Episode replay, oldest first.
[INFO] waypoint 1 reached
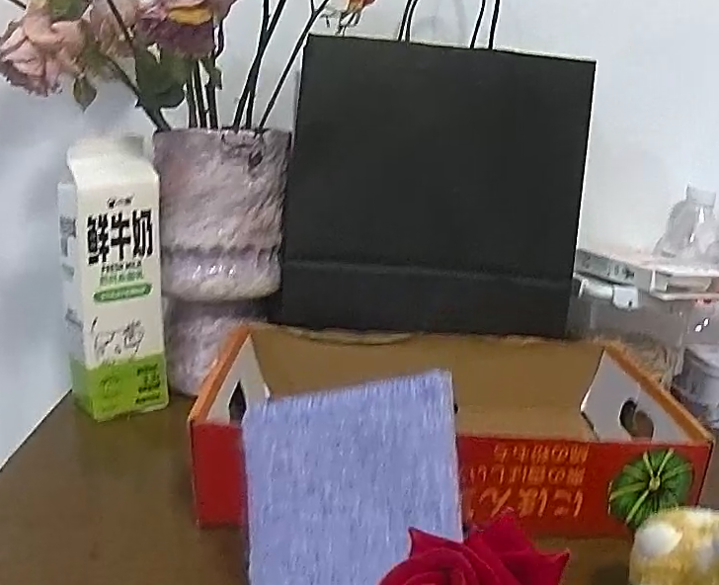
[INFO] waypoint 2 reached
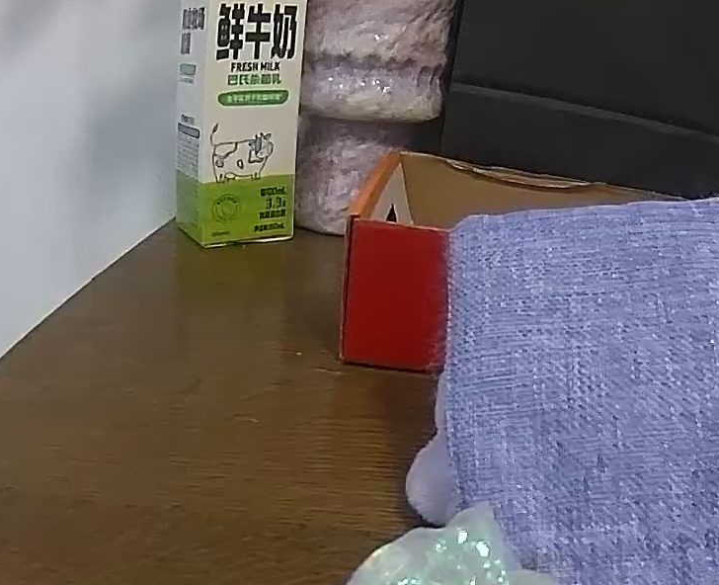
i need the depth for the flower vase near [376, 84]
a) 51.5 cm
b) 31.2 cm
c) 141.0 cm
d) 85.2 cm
a
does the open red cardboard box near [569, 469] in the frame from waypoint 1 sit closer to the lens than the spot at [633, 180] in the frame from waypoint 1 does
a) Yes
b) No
a
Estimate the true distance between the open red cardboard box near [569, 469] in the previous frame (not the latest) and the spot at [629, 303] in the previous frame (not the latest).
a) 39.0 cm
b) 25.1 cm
b
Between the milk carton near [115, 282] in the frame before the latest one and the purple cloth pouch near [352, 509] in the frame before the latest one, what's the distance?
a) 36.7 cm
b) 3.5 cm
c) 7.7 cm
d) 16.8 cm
a
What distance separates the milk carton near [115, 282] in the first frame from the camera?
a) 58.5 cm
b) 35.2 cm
a
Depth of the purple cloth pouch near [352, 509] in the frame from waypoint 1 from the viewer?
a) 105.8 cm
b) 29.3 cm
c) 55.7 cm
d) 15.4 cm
b
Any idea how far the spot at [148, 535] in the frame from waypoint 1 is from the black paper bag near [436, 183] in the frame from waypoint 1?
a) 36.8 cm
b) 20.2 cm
a
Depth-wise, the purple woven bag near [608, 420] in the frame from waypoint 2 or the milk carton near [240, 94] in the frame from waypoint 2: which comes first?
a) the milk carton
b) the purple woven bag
b
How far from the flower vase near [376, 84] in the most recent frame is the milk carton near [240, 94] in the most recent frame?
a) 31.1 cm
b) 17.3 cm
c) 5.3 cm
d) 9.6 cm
d
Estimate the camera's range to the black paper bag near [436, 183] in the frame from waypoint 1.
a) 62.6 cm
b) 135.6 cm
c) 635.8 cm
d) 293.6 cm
a
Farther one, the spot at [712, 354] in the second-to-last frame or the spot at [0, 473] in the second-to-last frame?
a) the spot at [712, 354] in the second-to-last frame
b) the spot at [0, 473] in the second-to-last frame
a
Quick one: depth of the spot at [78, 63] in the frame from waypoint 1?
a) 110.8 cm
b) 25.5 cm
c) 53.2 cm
c
